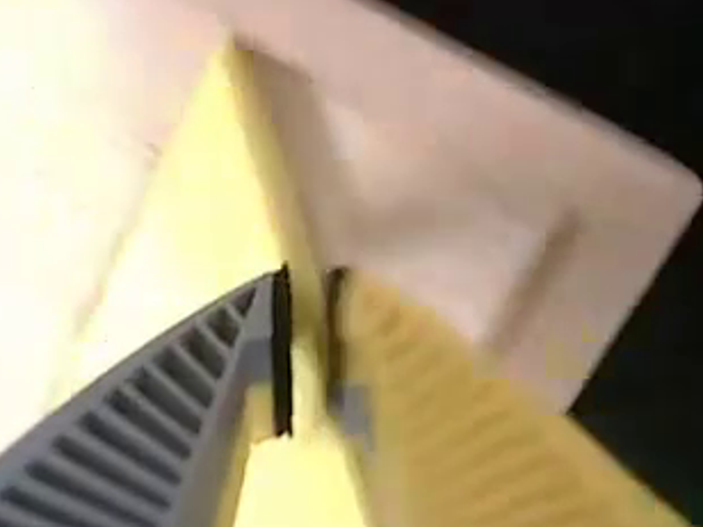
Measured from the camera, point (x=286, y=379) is 12.3 cm away.
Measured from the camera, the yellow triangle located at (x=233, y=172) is 12.9 cm away.
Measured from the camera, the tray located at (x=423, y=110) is 12.4 cm away.
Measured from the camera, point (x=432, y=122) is 12.5 cm away.
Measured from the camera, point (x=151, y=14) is 12.8 cm away.
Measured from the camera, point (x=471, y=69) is 12.2 cm away.
